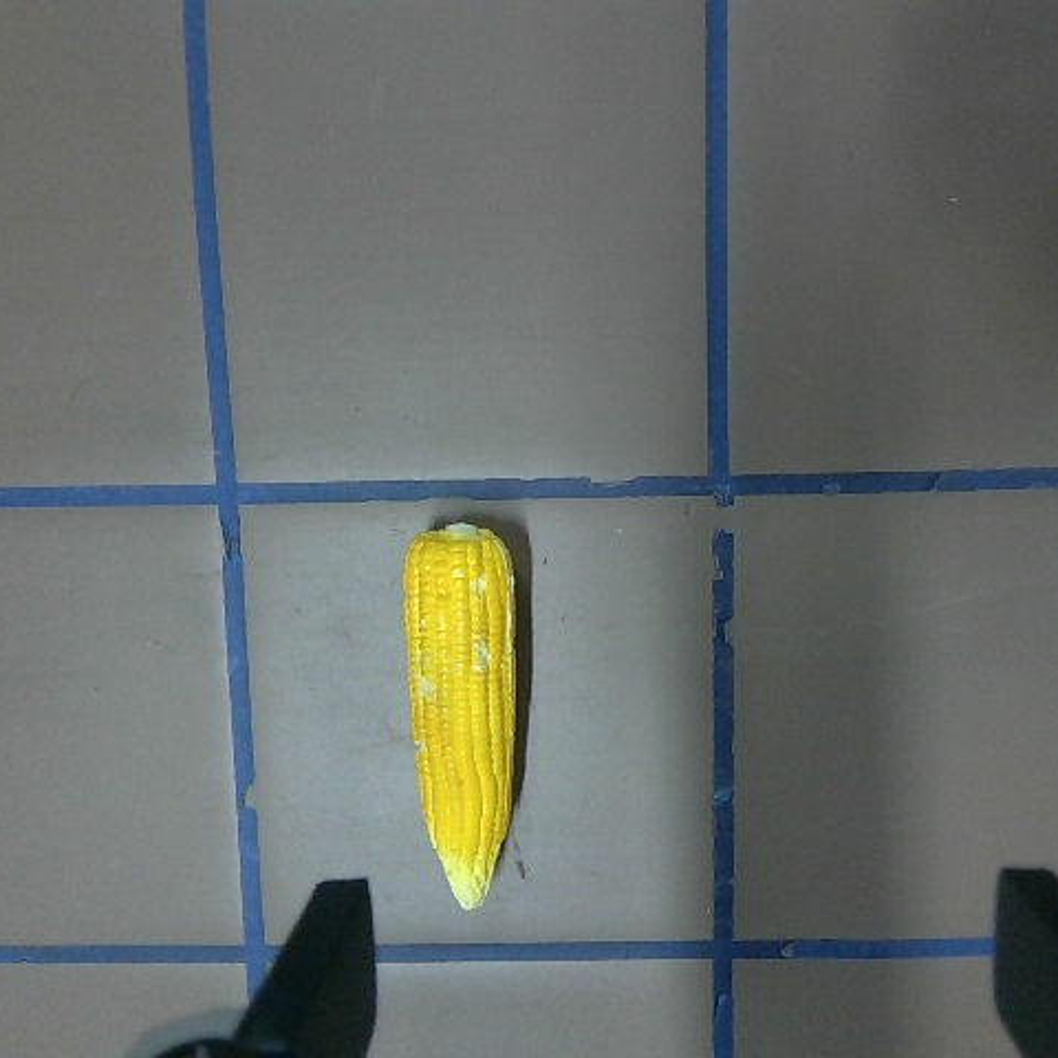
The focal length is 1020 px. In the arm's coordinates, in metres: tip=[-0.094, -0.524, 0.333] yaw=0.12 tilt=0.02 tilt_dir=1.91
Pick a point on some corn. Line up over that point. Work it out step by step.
Corn: at (455, 567)
Going straight down, the gripper lands at: (631, 589)
Offset right in the picture ≈ -0.078 m
Offset up in the picture ≈ 0.018 m
Picture right, in the arm's axes = (cos(yaw), sin(yaw)) = (cos(0.12), sin(0.12)) = (0.993, 0.120)
Picture up, in the arm's axes = (-sin(yaw), cos(yaw)) = (-0.120, 0.993)
Move = offset right * picture right + offset up * picture up = -0.078 * (0.993, 0.120) + 0.018 * (-0.120, 0.993) = (-0.080, 0.009) m
Target = tip + move = (-0.094, -0.524) + (-0.080, 0.009) = (-0.174, -0.515) m
Distance to move = sqrt((-0.080)^2 + 0.009^2) = 0.081 m
Already lined up (within 0.02 m)? 0.081 >= 0.02, so no
